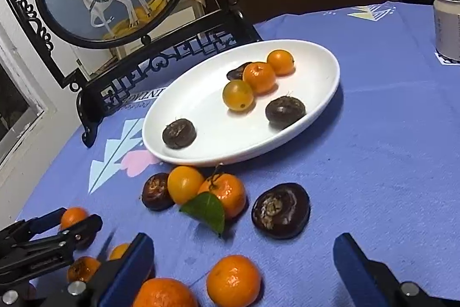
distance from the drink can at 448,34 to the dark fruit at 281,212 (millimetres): 317
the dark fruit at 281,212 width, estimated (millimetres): 44
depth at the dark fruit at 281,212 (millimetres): 184
